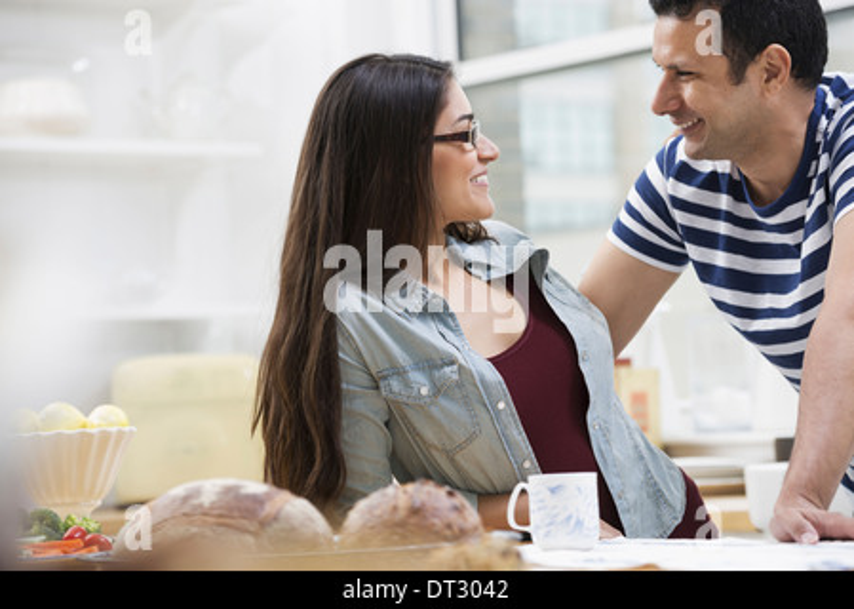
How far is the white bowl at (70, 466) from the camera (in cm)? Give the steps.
Endpoints: (21, 439), (132, 439)
Actual span ≈ 19.0 cm
Apparent span = 132 - 21 = 111 px
Focal length ≈ 1850 px
Distance = focal length · actual span / apparent span = 1850 · 19.0 / 111 = 316.7 cm
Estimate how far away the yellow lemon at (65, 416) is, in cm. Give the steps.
Endpoints: (37, 421), (87, 418)
Actual span ≈ 8.3 cm
Apparent span = √((87 - 37)² + (421 - 418)²) = 50 px
Distance = focal length · actual span / apparent span = 1850 · 8.3 / 50 = 307.1 cm
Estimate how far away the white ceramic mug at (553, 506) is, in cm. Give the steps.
Endpoints: (507, 511), (599, 511)
Actual span ≈ 14.2 cm
Apparent span = 599 - 507 = 92 px
Distance = focal length · actual span / apparent span = 1850 · 14.2 / 92 = 285.5 cm
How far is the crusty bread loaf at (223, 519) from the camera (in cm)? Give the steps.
Endpoints: (116, 535), (334, 535)
Actual span ≈ 24.4 cm
Apparent span = 334 - 116 = 218 px
Distance = focal length · actual span / apparent span = 1850 · 24.4 / 218 = 207.1 cm
